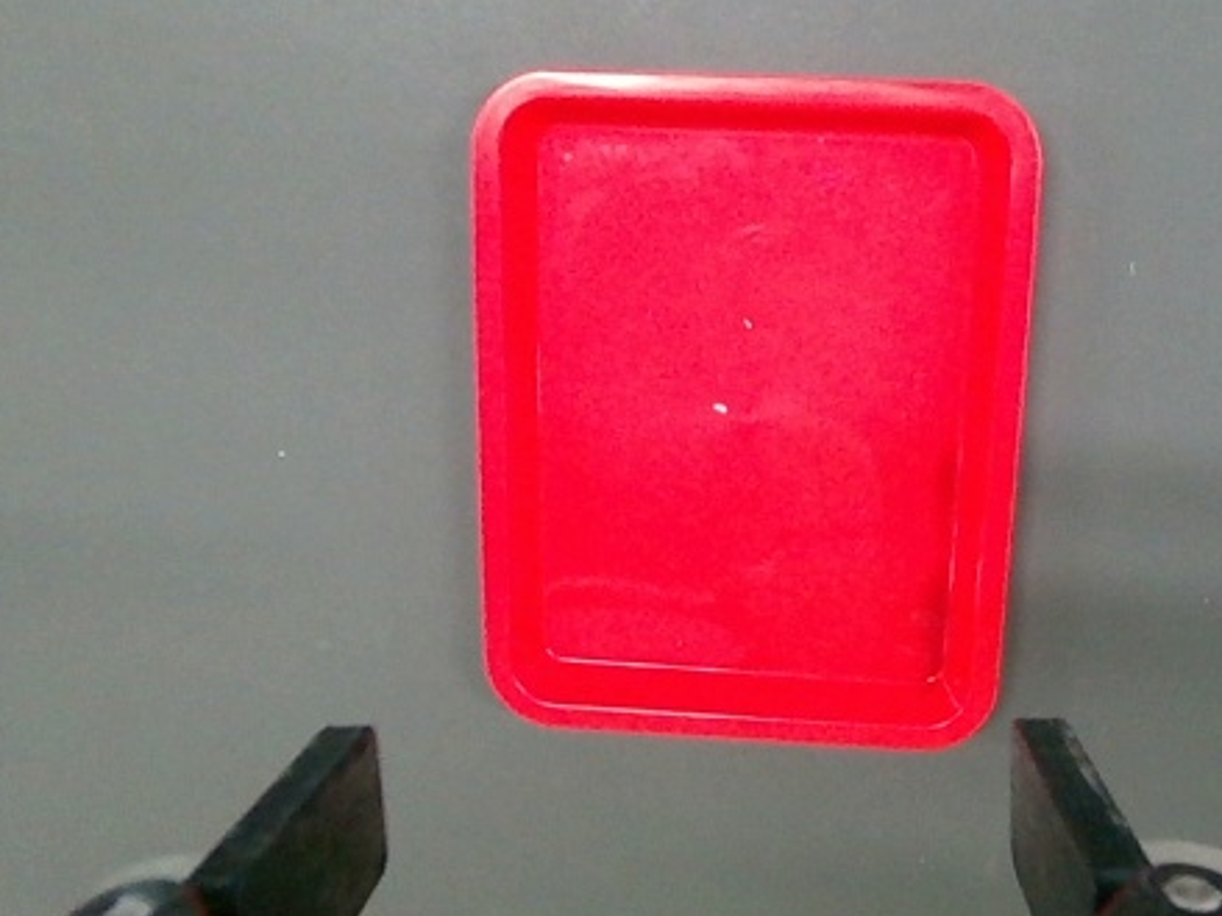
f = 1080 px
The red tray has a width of 27.0 centimetres.
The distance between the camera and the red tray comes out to 55.0 centimetres.
